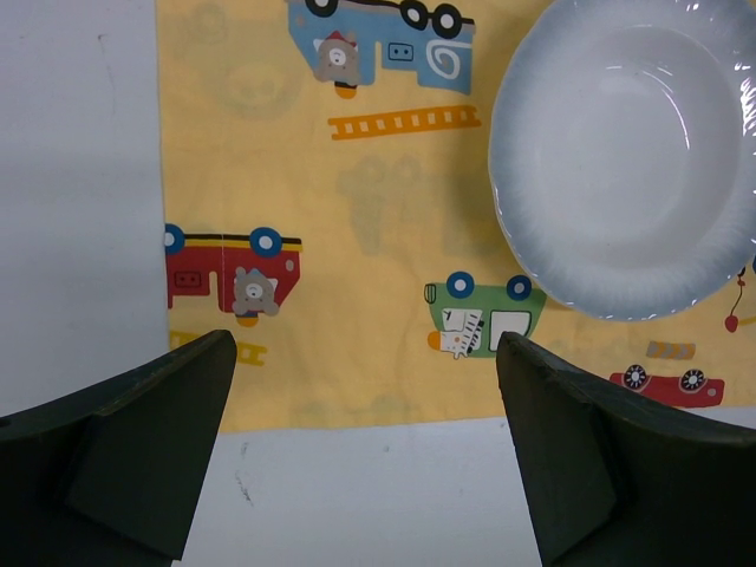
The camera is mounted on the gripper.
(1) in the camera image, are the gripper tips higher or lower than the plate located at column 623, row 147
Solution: lower
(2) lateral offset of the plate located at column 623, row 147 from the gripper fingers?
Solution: 6.4 in to the right
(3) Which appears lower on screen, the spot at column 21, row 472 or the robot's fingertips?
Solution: the spot at column 21, row 472
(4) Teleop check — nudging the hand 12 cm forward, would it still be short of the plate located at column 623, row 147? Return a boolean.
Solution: true
